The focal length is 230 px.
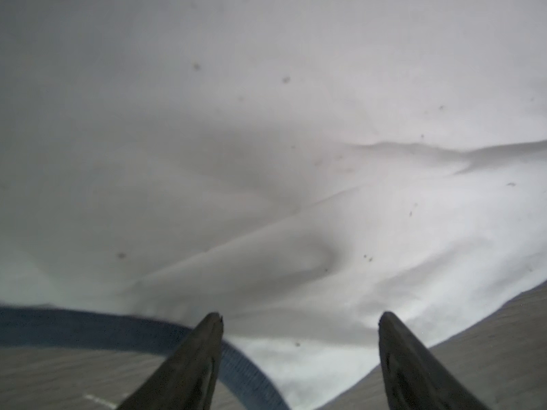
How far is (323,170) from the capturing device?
106mm

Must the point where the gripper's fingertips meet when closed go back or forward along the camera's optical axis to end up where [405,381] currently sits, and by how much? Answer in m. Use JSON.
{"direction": "back", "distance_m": 0.023}

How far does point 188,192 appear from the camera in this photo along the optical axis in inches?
4.05

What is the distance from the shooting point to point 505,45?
101 mm

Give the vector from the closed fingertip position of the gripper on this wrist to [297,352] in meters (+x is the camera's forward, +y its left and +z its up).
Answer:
(0.038, -0.006, -0.031)

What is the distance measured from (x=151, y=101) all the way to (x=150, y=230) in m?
0.050

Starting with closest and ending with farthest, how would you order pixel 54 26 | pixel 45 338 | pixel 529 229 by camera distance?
pixel 54 26 < pixel 45 338 < pixel 529 229

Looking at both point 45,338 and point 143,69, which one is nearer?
point 143,69

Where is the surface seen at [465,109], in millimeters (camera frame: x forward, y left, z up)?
(104, -96, 45)

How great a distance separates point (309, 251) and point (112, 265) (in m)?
0.089

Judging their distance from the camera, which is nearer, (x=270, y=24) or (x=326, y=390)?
(x=270, y=24)

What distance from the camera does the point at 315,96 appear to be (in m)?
0.097

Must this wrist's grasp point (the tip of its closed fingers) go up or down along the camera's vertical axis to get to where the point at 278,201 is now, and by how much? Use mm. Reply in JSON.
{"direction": "up", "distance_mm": 50}

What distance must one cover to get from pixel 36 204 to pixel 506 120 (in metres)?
0.219

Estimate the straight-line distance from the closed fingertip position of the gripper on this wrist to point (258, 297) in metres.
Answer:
0.031

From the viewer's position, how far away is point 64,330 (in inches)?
4.37

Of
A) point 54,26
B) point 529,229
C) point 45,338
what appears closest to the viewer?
point 54,26

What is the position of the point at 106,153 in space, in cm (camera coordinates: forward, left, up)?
(9.7, 6.5, 1.9)

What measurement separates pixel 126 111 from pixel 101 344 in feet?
0.322

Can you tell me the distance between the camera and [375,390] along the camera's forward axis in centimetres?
15.0

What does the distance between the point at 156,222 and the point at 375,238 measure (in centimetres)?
10.6

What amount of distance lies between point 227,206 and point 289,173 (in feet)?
0.104

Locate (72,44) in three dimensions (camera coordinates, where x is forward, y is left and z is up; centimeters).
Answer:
(8.5, 6.9, 5.2)

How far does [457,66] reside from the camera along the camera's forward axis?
0.099 metres

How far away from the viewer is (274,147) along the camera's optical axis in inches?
4.00

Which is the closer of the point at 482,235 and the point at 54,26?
the point at 54,26

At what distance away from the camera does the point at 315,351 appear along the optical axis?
0.135m
